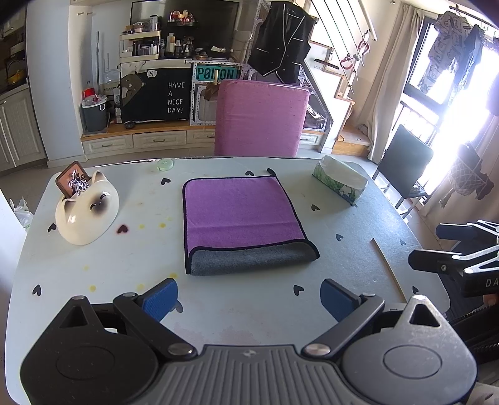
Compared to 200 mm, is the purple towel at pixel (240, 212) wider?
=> Yes.
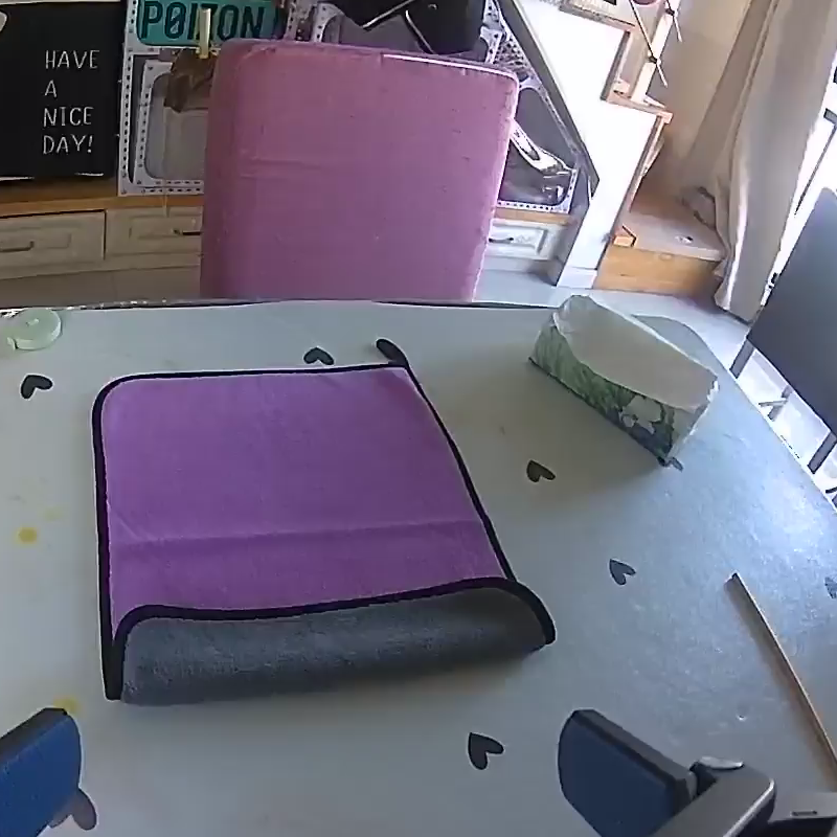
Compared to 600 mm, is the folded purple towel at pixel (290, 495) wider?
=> No.
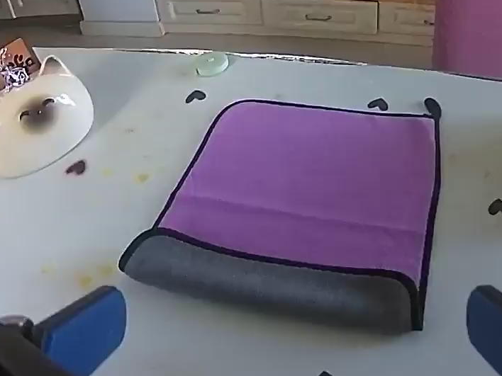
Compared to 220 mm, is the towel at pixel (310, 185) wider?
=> Yes.
